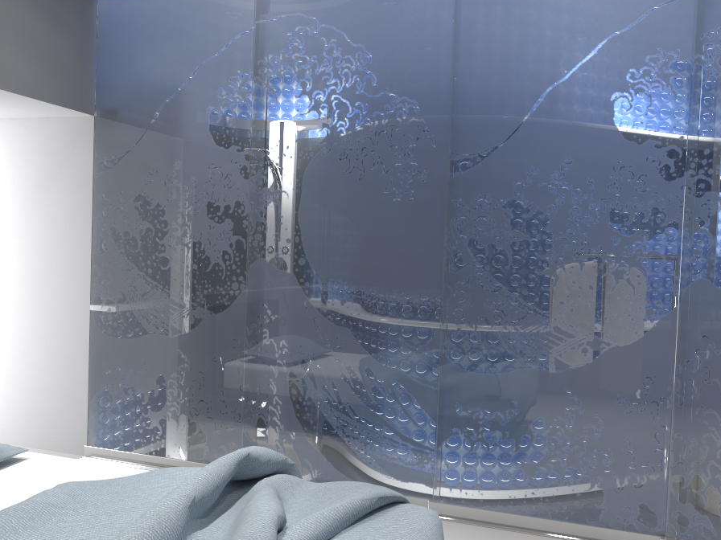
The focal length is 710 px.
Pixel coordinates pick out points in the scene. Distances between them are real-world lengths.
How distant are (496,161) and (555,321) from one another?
796 mm

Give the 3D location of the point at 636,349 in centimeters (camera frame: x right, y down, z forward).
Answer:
(123, 35, 314)

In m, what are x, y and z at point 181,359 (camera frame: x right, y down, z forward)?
(-0.99, 0.50, 3.98)

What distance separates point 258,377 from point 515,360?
4.46ft

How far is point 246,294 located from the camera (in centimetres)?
381

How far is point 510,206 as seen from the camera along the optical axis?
10.9 ft

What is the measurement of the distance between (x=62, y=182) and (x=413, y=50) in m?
2.23

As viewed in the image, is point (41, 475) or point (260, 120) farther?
point (260, 120)

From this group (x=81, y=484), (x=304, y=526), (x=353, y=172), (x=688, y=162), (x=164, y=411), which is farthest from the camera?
(x=164, y=411)

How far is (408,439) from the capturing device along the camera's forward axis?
139 inches

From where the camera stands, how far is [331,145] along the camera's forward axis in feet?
11.9

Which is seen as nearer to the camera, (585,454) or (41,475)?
(41,475)

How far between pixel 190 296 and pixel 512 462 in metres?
1.92

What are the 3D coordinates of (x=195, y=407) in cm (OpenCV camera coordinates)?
(-91, 76, 396)

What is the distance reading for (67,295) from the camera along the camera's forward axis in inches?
168

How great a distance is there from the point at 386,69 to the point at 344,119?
32 centimetres

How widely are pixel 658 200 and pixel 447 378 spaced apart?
1.26 meters

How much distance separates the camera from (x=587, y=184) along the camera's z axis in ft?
10.5

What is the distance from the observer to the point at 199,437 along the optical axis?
3952 millimetres

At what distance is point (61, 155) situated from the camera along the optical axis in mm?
4251

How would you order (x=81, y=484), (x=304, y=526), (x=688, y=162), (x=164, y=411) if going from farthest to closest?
(x=164, y=411), (x=688, y=162), (x=81, y=484), (x=304, y=526)

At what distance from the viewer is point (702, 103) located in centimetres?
301
